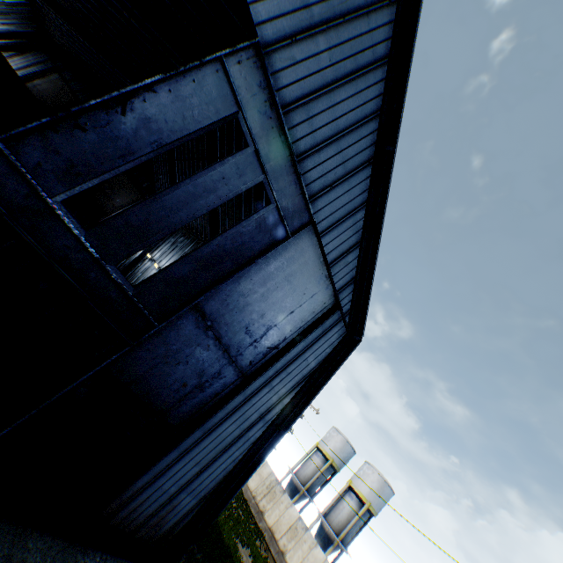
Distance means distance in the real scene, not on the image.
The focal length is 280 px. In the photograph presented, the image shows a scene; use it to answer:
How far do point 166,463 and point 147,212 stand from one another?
25.7 feet

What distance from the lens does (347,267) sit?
420 inches

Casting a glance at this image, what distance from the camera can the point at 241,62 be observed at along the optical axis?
248 inches

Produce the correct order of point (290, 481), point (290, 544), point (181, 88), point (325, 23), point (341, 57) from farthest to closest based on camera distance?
point (290, 481) > point (290, 544) > point (341, 57) > point (325, 23) > point (181, 88)

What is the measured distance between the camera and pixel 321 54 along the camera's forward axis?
7426 mm

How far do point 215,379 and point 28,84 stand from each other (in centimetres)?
4993

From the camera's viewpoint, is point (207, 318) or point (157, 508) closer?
point (207, 318)

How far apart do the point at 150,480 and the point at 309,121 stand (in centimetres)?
1179

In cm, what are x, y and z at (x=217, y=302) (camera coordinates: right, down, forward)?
(-183, 59, 808)

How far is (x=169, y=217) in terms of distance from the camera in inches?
256

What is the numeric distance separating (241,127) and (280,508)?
3275 centimetres

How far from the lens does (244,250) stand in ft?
25.7

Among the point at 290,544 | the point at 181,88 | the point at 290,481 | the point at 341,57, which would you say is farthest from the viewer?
the point at 290,481

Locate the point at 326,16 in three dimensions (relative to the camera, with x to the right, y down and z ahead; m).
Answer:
(1.15, -6.76, 7.18)

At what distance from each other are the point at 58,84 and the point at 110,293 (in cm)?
4880

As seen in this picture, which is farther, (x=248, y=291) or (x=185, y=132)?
(x=248, y=291)

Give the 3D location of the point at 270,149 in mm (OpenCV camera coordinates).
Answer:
(-286, -3420, 7320)

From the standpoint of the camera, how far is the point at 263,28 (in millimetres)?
6465

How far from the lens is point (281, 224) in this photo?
27.0ft

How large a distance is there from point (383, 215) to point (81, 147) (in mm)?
9046

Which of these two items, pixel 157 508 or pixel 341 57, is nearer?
pixel 341 57

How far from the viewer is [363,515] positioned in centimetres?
3014

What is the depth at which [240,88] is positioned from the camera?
21.2ft
